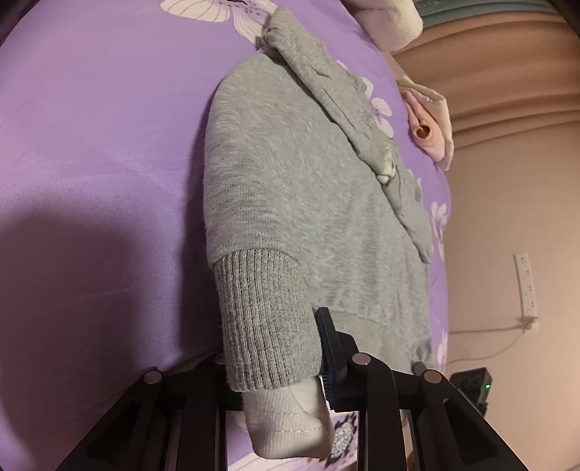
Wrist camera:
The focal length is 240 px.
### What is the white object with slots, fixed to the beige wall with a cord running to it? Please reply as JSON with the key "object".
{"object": "power outlet"}

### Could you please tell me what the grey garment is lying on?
A purple sheet with white flowers

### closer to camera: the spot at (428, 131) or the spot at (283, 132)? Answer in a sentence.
Between the spot at (428, 131) and the spot at (283, 132), the lens is nearest to the spot at (283, 132).

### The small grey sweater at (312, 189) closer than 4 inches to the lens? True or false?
False

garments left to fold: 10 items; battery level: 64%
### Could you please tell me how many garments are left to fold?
10 items

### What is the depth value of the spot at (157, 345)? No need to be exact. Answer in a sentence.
The distance between the lens and the spot at (157, 345) is 3 inches.

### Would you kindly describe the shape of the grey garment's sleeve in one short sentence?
The sleeve is long and tube-like, narrowing towards the cuff.

